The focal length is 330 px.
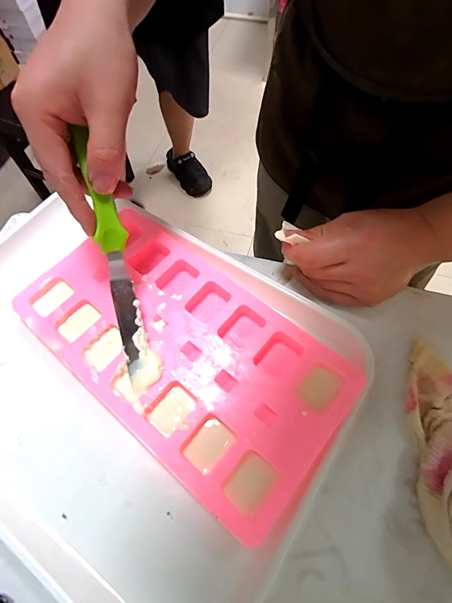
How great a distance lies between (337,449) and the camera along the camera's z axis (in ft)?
0.805

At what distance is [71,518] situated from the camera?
0.796 feet

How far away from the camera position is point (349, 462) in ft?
0.822

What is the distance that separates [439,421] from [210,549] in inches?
7.67

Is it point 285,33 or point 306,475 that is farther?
point 285,33

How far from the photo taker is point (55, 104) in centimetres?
21.5

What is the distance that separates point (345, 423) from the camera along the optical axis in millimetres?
251

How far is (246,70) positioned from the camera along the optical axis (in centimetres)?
203.5

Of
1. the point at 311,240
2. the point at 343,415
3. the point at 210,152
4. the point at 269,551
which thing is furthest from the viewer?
the point at 210,152

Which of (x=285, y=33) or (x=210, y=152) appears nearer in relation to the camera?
(x=285, y=33)

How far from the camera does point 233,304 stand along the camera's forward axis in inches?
11.71

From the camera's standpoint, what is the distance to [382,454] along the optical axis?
0.261m

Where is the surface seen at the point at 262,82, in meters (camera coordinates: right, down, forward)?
(0.222, -1.352, 2.045)

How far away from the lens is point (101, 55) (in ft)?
0.700

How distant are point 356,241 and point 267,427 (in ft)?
0.531

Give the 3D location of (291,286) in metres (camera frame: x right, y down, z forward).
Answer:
(0.065, -0.015, 0.329)

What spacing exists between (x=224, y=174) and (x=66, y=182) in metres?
1.499

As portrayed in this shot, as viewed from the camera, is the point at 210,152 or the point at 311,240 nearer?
the point at 311,240

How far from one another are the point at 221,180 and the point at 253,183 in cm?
16.5

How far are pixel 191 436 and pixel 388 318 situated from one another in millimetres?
204

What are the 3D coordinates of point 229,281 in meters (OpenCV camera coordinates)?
(0.003, -0.019, 0.310)

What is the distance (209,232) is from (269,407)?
4.046 ft

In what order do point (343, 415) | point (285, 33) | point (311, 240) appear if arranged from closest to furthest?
1. point (343, 415)
2. point (311, 240)
3. point (285, 33)
